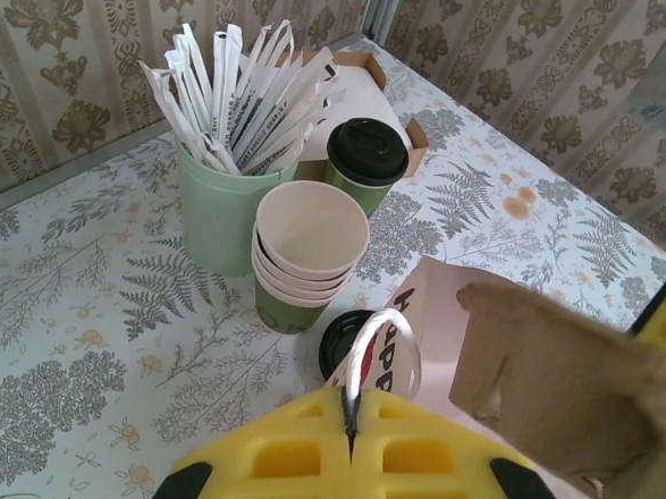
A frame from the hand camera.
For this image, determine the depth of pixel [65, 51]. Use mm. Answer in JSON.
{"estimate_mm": 443}
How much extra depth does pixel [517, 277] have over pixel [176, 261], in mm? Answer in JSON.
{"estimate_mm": 96}
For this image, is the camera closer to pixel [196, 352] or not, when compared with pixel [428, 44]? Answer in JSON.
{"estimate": true}
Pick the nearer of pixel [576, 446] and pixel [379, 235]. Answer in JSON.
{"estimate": "pixel [576, 446]"}
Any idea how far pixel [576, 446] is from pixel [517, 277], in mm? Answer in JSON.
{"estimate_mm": 475}
